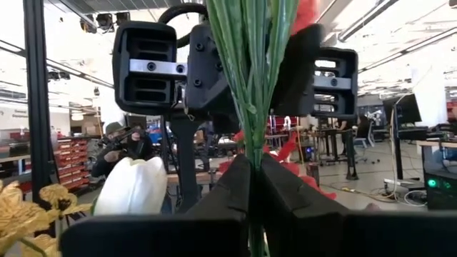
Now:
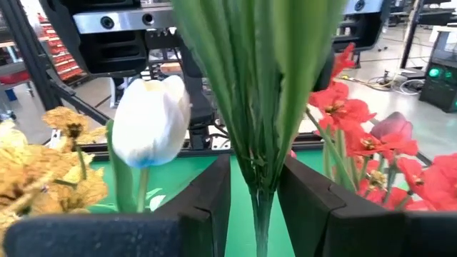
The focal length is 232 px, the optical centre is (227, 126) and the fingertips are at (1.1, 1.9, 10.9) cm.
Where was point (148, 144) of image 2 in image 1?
[126, 203]
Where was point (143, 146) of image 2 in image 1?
[121, 204]
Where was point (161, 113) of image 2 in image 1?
[138, 179]
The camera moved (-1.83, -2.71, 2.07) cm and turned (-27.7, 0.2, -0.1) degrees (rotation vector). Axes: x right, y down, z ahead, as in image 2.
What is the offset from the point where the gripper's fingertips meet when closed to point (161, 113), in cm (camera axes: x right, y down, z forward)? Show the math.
Match in image 1: (138, 179)
Lens distortion: small
Without the rotation = (138, 179) rotated by (27.7, -0.2, 0.1) degrees = (136, 64)
Disparity in y = 64 - 113 = -49 px
Pixels from centre = 64 - 126 = -62 px
Depth = (focal length * move down - pixels from centre * move ahead) / disparity = (232 * (-2.71) - (-62) * 2.07) / (-49) = (-628.72 - (-128.34)) / (-49) = -500.38 / (-49) = 10.2 cm
Right of the camera = (x - centre x) * depth / focal length = (161 - 227) * 10.2 / 232 = -2.9 cm
Down from the camera = (y - centre y) * depth / focal length = (113 - 126) * 10.2 / 232 = -0.6 cm
Offset = (right, down, depth) - fingertips = (-2.9, -0.6, 10.2) - (1.1, 1.9, 10.9) = (-4.0, -2.5, -0.7) cm
Between the fingers? no
